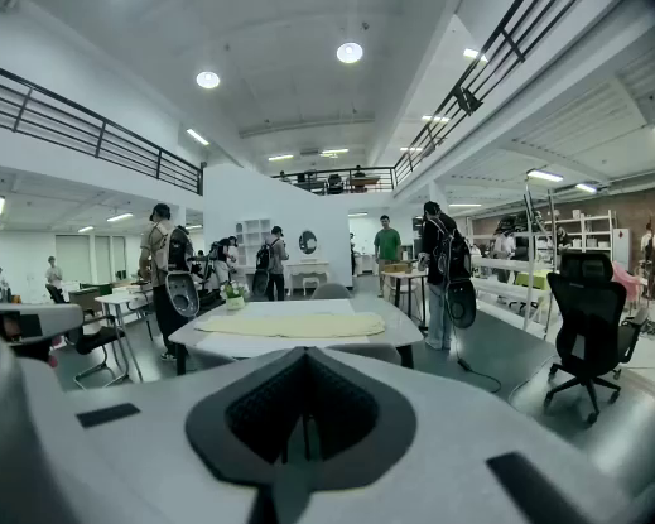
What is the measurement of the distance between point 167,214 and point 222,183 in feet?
11.991

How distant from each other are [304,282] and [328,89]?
5925 mm

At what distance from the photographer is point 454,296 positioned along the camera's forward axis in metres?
1.661

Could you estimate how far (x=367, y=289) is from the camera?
4688 mm

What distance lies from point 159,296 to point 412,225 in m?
7.609

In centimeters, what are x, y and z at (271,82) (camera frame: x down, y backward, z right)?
(-537.1, -420.9, -152.7)

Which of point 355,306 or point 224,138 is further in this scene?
point 224,138

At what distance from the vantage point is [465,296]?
64.59 inches

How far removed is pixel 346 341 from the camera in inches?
29.12

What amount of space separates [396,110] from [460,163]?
3.285 m

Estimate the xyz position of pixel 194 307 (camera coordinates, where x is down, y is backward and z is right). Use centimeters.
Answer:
(46.2, -158.6, -128.4)

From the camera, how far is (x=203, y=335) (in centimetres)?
77.2

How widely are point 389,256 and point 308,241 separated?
6.380 ft

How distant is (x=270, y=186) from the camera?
4.555 metres

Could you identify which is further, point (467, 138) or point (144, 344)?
point (467, 138)

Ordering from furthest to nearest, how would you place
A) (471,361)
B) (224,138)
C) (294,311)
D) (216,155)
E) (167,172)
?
(216,155), (224,138), (167,172), (471,361), (294,311)

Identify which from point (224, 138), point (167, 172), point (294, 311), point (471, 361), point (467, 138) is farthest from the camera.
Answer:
point (224, 138)

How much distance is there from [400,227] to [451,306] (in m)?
5.828

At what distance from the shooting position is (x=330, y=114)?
236.19 inches

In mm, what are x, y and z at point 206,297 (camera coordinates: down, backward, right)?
(712, -3241, -2332)

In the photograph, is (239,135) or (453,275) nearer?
(453,275)

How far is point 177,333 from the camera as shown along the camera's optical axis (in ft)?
2.465

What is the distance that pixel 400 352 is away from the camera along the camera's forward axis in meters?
0.716
